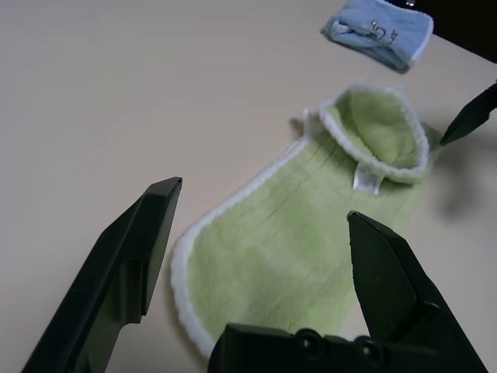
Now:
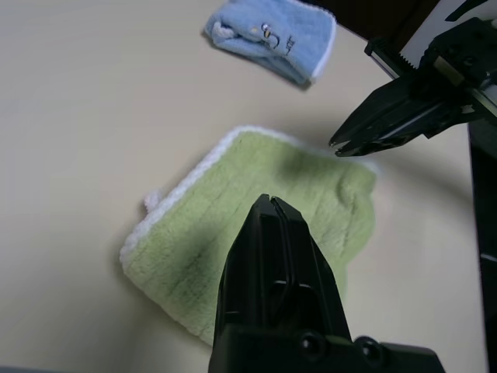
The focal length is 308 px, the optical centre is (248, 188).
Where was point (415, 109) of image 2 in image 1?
out of view
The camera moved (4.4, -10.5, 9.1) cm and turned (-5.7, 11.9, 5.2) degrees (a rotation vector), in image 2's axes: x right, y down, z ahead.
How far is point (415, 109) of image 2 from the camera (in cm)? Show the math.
Match in image 1: out of view, so can't triangulate
Depth by eye: about 18.7 cm
